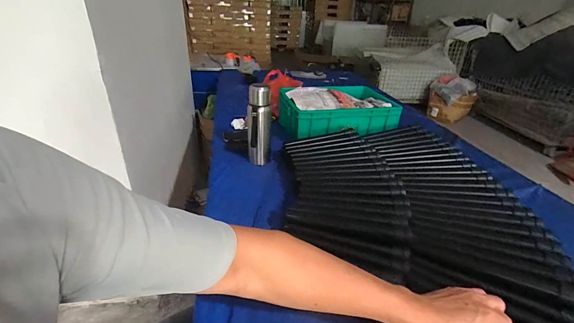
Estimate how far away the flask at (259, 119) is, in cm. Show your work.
Endpoints: (260, 83), (256, 165)
Actual size ≈ 24.6 cm
Apparent size = √((260 - 256)² + (165 - 83)²) = 82 px
Focal length ≈ 290 px
Distance = focal length · actual size / apparent size = 290 · 24.6 / 82 = 87.0 cm
